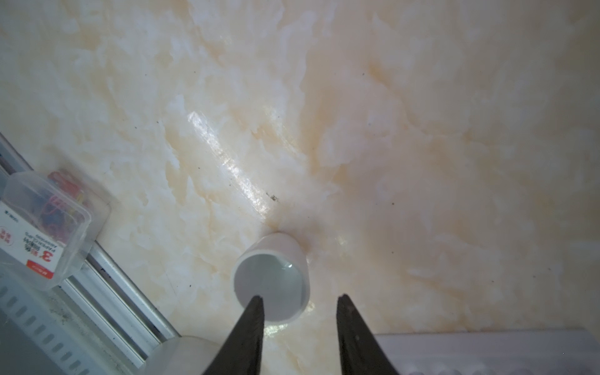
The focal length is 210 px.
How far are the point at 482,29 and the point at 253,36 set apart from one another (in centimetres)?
12.2

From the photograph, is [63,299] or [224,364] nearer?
[224,364]

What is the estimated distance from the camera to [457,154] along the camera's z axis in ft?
0.41

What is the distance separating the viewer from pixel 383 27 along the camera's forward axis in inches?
4.49

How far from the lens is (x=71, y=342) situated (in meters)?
0.19

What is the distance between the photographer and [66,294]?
0.18 m

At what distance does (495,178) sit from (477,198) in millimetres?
14

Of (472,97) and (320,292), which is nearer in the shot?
(472,97)

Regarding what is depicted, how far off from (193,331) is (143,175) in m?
0.13

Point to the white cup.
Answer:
(271,276)

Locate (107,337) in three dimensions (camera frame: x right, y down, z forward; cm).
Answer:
(-17.3, 12.7, 19.0)

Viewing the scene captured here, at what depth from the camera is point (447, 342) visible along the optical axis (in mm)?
147

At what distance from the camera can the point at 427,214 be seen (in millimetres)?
135

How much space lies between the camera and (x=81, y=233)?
0.15m

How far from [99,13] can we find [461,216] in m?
0.25

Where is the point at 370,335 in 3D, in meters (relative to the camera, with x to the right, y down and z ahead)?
(0.025, 0.047, 0.072)

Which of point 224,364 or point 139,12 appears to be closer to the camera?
point 224,364

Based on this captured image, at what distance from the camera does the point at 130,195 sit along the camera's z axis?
0.15 metres
